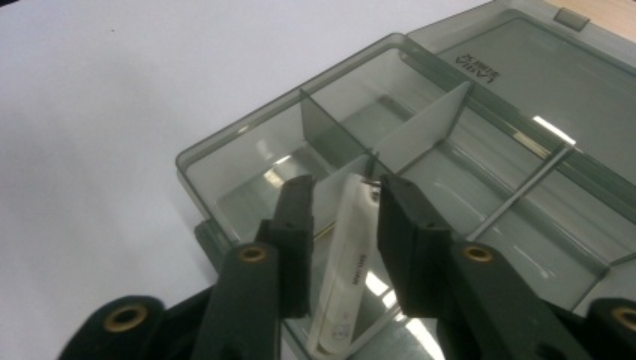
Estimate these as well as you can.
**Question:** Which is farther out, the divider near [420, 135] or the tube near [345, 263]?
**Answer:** divider

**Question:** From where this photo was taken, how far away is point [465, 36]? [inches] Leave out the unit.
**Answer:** 9.0

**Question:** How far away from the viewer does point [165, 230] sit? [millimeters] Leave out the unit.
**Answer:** 158

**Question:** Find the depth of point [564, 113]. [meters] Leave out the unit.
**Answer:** 0.191

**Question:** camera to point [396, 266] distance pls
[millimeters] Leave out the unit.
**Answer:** 83

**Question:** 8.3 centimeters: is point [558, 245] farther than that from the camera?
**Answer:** yep

